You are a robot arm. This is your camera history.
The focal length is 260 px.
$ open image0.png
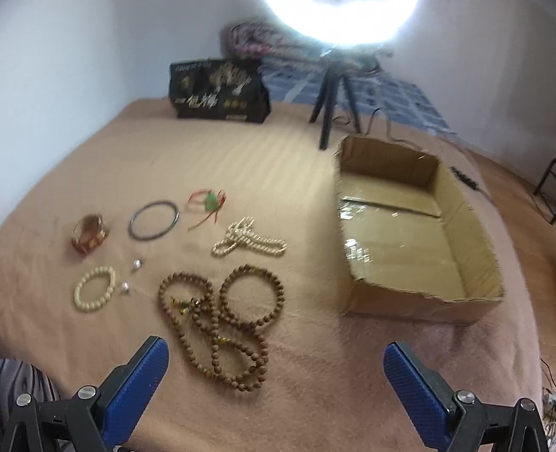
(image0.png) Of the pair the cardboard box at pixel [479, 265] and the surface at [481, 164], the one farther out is the surface at [481, 164].
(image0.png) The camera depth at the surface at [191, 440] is 14.3 centimeters.
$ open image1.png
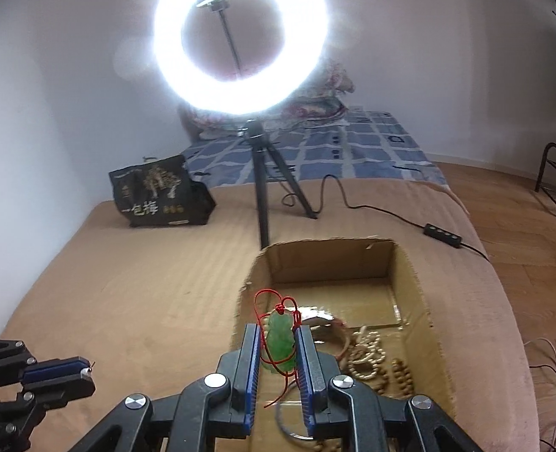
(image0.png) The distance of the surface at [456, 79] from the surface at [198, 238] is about 181.9 centimeters.
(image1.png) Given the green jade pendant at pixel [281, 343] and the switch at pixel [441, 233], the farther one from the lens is the switch.
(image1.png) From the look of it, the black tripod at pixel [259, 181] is 40.2 centimeters from the camera.
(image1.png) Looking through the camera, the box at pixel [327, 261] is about 31.3 centimeters away.
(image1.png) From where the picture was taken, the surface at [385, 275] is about 31.0 centimeters away.
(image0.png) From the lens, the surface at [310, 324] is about 22.2 centimeters away.
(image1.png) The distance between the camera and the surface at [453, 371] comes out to 19.8 centimeters.
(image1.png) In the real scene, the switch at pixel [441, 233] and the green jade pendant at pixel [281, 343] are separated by 37.1 centimeters, point to point.
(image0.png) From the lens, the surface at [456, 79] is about 118.7 centimeters away.
